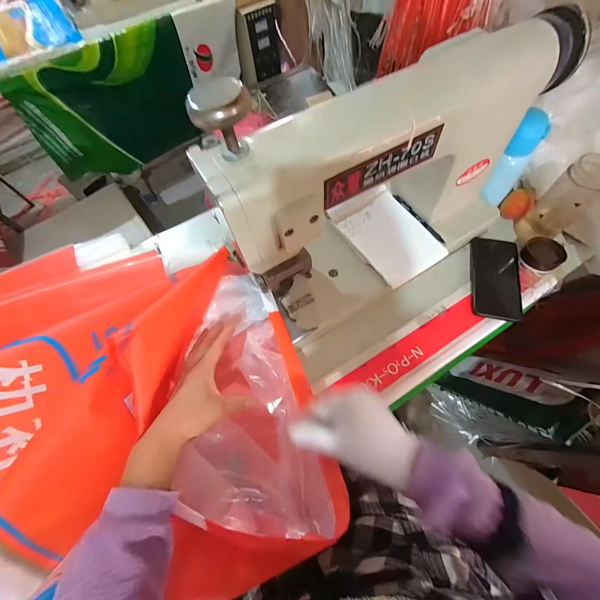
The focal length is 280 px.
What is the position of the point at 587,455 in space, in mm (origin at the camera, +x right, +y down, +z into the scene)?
(617, 332, 588)

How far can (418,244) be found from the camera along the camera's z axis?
0.497 metres

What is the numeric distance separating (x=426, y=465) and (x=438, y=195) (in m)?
0.402

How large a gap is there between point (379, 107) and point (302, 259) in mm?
209

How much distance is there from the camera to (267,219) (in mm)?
300

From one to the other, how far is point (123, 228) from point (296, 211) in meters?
1.220

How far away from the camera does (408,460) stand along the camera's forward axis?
26.9 cm

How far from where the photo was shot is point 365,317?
0.480 meters

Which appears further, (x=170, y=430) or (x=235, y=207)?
(x=170, y=430)

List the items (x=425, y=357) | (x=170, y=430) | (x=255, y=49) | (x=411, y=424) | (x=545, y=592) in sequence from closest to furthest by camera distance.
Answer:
(x=545, y=592), (x=170, y=430), (x=425, y=357), (x=411, y=424), (x=255, y=49)

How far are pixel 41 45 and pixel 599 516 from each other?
2068 millimetres

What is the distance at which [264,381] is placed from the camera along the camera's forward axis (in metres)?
0.406

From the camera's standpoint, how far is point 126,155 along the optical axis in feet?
4.745

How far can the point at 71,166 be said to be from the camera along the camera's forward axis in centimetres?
136.4

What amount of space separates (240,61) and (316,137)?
1417 millimetres

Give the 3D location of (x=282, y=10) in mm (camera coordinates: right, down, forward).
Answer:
(-89, -1513, 1494)

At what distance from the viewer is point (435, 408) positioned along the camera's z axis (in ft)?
3.419

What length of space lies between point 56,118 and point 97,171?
29.7 cm

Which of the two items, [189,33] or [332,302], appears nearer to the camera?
[332,302]

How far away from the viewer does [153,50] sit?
44.74 inches

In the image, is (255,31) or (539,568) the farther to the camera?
(255,31)

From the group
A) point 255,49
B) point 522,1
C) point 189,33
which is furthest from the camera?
point 255,49

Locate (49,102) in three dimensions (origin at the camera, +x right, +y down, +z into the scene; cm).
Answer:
(-93.0, -73.4, 108.2)
